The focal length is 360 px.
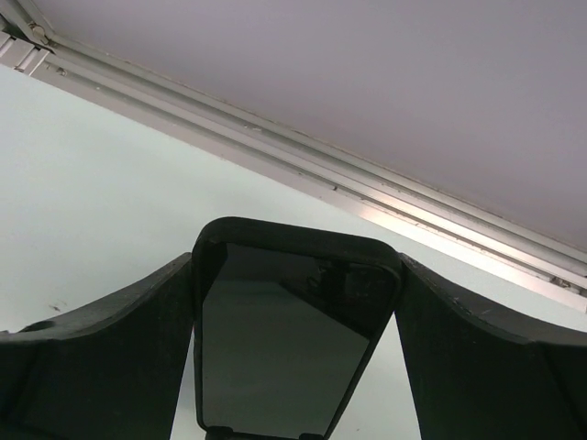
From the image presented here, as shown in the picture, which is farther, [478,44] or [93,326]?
[478,44]

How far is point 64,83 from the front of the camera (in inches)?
14.10

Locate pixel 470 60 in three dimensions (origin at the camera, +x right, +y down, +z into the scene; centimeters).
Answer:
(10.9, -10.3, 22.4)

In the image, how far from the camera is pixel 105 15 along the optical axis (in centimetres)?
33.4

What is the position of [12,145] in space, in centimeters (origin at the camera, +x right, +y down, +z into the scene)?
(-25.6, -6.9, 31.8)

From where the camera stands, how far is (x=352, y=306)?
0.428 ft

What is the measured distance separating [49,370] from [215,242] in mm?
60

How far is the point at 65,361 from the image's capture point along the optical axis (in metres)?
0.065

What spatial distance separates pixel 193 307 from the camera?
13.9cm

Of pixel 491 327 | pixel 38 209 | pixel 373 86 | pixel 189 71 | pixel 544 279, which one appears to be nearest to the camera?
pixel 491 327

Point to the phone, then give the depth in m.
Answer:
(286, 352), 0.150 m

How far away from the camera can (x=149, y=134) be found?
329 mm

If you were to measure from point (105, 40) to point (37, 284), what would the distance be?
25.7cm

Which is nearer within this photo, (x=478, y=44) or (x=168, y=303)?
(x=168, y=303)

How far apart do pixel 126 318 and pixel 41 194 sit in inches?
11.28

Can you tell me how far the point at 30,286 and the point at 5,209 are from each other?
0.240 ft

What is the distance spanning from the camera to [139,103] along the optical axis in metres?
0.356

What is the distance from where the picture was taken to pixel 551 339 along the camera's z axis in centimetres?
6.3
